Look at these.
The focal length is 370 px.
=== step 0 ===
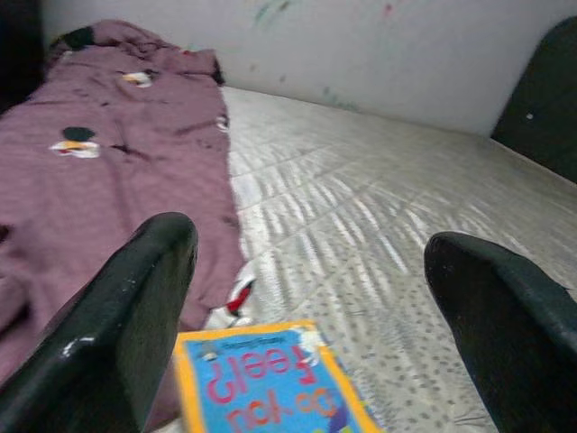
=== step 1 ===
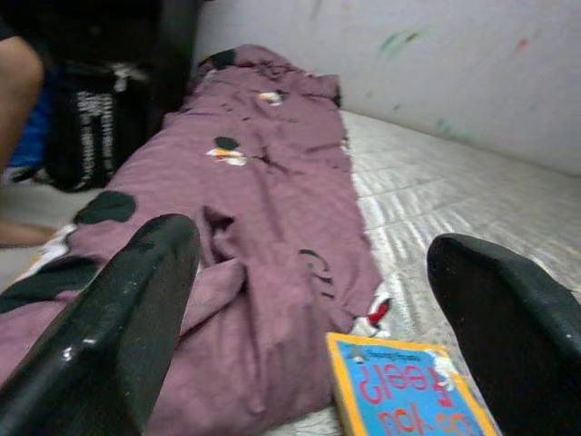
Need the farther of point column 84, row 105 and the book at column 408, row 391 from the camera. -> point column 84, row 105
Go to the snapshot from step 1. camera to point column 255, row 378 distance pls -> around 25.7 cm
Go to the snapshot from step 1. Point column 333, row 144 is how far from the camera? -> around 90.4 cm
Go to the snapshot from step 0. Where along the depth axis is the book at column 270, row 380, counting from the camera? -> around 33.0 cm
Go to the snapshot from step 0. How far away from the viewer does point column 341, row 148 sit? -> around 102.1 cm
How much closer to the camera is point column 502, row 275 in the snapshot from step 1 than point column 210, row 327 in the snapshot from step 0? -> 28.6 cm
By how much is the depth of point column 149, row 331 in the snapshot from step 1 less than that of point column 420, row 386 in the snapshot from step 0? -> 31.1 cm
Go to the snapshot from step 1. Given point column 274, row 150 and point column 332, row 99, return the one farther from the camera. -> point column 332, row 99
